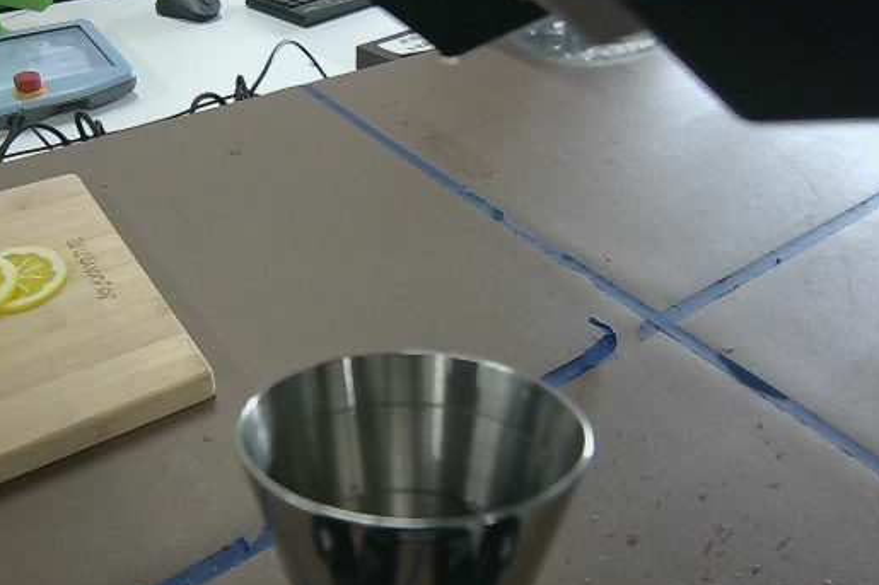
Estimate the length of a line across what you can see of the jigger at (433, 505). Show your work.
Physical span: about 4.2 cm
Edge pixels: (261, 505), (564, 505)
Span in pixels = 564 - 261 = 303 px
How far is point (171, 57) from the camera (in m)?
1.065
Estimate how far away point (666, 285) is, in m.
0.482
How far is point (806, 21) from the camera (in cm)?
8.2
